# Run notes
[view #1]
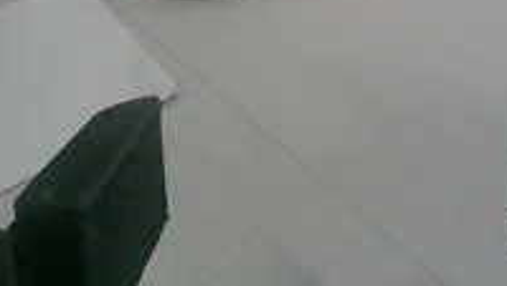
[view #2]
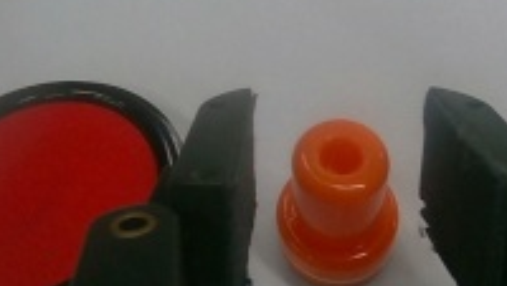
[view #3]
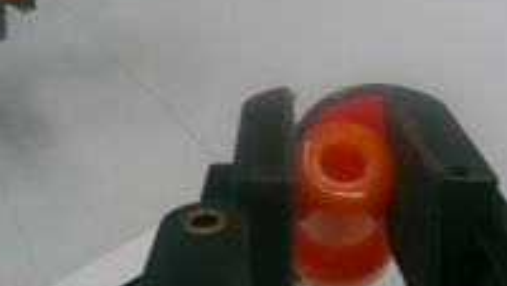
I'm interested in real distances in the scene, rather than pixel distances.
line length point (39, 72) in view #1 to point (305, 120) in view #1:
0.114 m.
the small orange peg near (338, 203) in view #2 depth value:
0.099 m.
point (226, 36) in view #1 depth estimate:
0.238 m.
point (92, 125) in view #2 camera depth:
0.138 m.
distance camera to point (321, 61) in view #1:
0.224 m.
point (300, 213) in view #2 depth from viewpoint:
0.111 m.
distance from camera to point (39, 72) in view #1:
0.234 m.
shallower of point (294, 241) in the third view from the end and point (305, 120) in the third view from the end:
Point (294, 241) in the third view from the end.
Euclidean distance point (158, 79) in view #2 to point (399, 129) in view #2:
0.069 m.
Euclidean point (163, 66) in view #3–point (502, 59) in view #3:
0.197 m.
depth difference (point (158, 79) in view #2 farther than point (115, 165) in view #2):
0.028 m.
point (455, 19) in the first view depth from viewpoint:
0.233 m.
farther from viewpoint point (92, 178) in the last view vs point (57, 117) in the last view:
Point (57, 117) in the last view.
